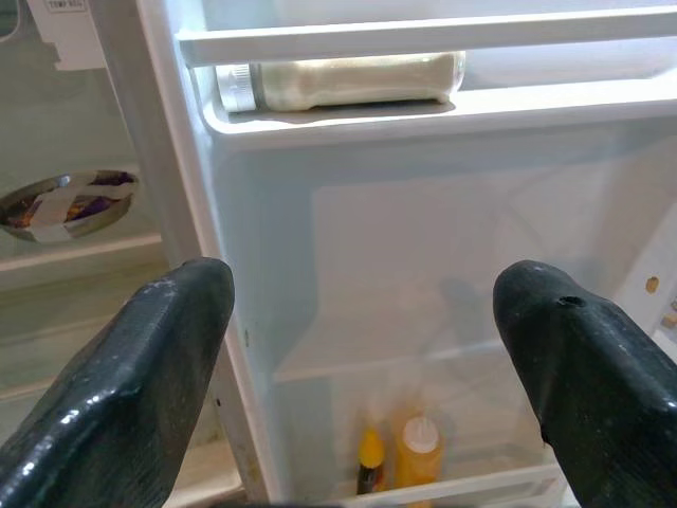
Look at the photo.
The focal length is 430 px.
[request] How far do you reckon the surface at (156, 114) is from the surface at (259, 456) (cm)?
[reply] 31.4
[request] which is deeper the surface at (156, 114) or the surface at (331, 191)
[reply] surface at (331, 191)
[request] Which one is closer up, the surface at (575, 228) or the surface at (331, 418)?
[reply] surface at (575, 228)
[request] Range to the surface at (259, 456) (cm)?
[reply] 39.6
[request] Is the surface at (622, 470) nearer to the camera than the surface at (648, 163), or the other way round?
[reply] surface at (622, 470)
